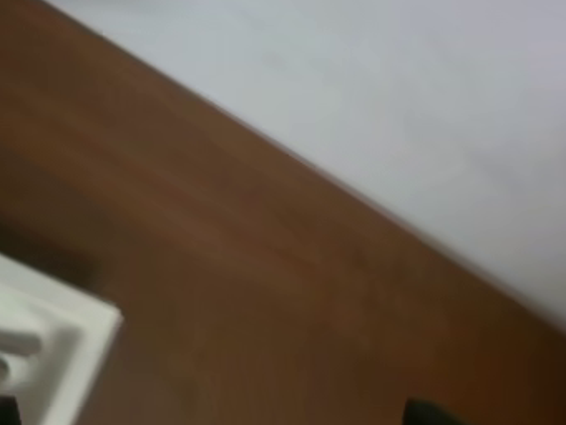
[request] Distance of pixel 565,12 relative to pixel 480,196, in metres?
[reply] 0.197 metres
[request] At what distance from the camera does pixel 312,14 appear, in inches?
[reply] 16.7 inches
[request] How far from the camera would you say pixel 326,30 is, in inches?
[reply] 17.1 inches
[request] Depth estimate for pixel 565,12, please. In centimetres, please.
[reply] 37.1 centimetres
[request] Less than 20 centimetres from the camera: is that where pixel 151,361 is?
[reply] no
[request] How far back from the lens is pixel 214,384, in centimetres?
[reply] 45.7 centimetres
